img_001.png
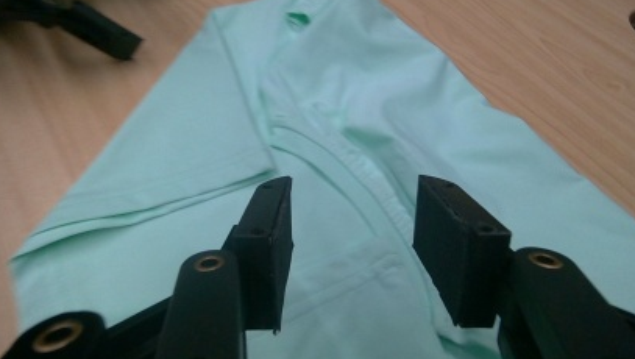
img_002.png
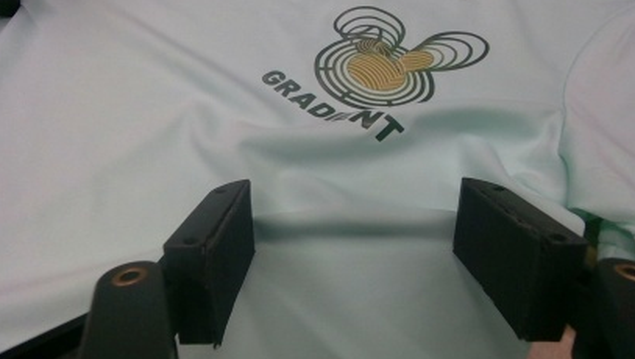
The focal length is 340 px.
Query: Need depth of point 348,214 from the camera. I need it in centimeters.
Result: 10.2 centimetres
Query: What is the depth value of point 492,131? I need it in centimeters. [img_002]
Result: 14.0 centimetres
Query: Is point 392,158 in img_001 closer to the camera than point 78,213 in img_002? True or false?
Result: false
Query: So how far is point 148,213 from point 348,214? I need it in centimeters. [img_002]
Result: 6.3 centimetres
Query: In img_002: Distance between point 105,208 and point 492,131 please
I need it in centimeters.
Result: 14.7 centimetres
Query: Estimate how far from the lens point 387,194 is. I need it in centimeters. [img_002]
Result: 11.6 centimetres
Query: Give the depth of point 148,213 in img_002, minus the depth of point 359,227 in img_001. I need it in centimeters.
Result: -7.9 centimetres
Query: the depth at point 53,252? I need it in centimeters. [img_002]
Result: 9.7 centimetres
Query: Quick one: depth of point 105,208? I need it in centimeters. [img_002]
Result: 10.9 centimetres
